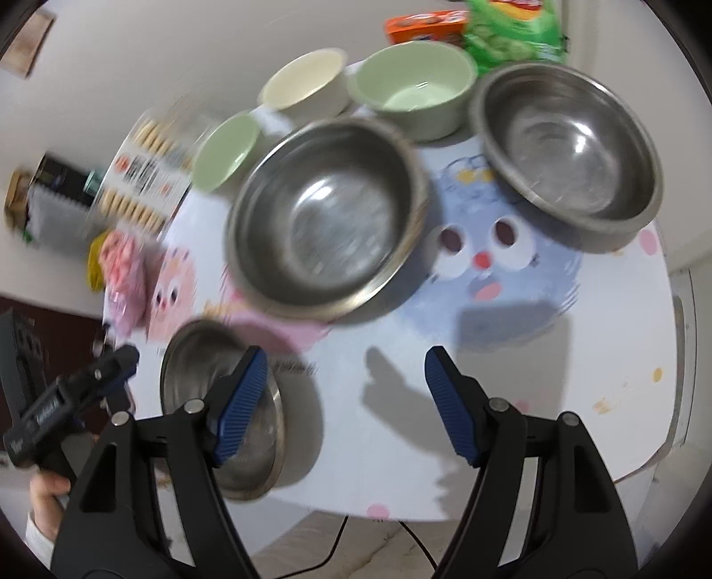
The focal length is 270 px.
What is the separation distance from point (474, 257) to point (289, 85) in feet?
1.022

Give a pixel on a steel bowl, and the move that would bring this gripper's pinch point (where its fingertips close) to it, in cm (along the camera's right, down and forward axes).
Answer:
(254, 450), offset (-9.6, 14.2, 10.8)

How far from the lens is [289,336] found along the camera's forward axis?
0.249 m

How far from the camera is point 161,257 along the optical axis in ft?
1.267

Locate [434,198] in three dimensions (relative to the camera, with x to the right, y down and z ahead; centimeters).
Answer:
(7.8, -7.1, 22.0)

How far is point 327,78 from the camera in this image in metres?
0.290

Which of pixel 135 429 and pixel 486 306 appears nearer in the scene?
pixel 135 429

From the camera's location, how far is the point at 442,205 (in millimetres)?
216

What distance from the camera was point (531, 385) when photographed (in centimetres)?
15.8

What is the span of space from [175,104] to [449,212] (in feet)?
1.299

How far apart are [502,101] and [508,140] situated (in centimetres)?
3.8

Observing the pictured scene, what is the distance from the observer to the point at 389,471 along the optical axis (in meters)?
0.185

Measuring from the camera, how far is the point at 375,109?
0.653ft

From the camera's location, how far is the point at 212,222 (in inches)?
13.35

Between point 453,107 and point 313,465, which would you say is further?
point 313,465

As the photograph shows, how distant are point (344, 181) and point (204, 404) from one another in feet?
0.774

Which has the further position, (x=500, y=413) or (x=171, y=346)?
(x=171, y=346)

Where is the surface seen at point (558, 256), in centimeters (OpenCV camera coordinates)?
(16.9, -1.9, 16.6)
